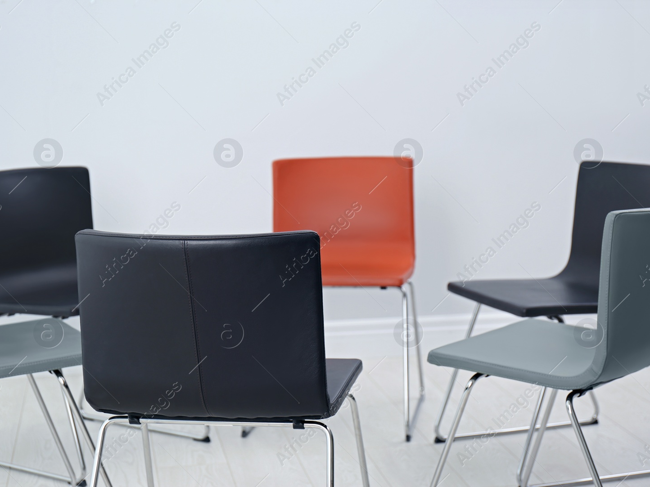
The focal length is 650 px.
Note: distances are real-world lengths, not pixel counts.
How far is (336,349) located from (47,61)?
1750mm

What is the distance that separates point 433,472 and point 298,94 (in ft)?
5.43

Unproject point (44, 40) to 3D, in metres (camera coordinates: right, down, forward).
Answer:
(-1.14, -0.82, 2.61)

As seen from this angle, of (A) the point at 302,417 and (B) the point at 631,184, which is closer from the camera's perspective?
(A) the point at 302,417

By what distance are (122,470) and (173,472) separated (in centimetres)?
16

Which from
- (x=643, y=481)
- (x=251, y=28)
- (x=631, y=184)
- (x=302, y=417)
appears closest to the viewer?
(x=302, y=417)

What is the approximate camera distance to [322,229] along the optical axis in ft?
8.73

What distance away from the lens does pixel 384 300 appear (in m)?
3.04

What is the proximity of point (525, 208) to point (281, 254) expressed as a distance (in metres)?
2.20

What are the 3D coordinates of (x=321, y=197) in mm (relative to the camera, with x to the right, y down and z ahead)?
(-16, -191, 2662)

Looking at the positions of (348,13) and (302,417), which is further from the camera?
(348,13)

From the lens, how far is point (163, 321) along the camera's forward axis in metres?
1.16

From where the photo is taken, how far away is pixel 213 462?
2.00 meters

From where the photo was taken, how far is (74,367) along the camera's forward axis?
115 inches

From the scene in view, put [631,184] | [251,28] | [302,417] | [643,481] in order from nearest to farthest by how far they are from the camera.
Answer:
[302,417], [643,481], [631,184], [251,28]

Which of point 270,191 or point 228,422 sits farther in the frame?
point 270,191

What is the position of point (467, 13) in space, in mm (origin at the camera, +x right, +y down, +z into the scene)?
(632, -1017, 2866)

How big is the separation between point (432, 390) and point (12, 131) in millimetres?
2006

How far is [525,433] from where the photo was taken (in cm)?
220

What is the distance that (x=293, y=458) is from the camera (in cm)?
201

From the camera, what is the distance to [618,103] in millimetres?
3043

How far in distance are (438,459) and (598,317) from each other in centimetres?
87

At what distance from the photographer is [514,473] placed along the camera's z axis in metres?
1.93
